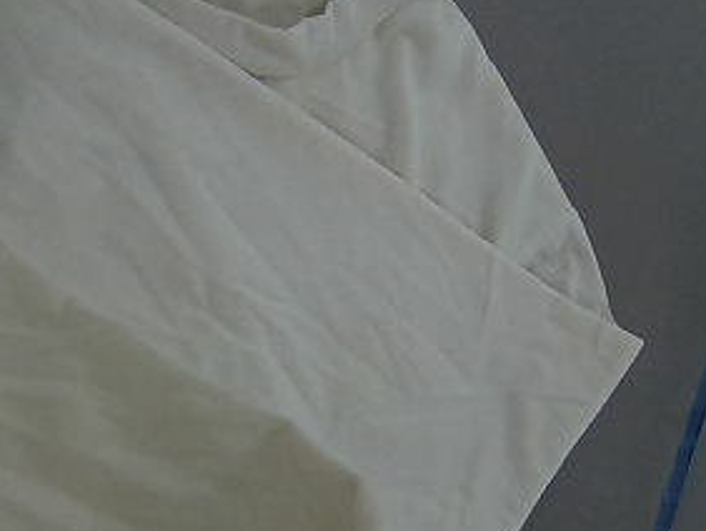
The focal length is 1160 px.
Tell me the distance from the viewpoint to the surface at (171,6). Answer in mm. Answer: About 361 mm.
Can you estimate how far the surface at (657,442) is from the surface at (514,171), in mm? Answer: About 146 mm.
whats closer to the camera the surface at (657,442) or the surface at (163,18) Answer: The surface at (163,18).
Give the depth of the surface at (567,194) relative to the camera. Answer in mm. Answer: About 466 mm.
Which sits further from the lens, the surface at (619,304) or the surface at (441,494)? Answer: The surface at (619,304).
The surface at (514,171): less than 1000 mm from camera? Answer: Yep.
How far do you reckon the surface at (619,304) is from the surface at (171,6), in mm? Answer: About 228 mm.
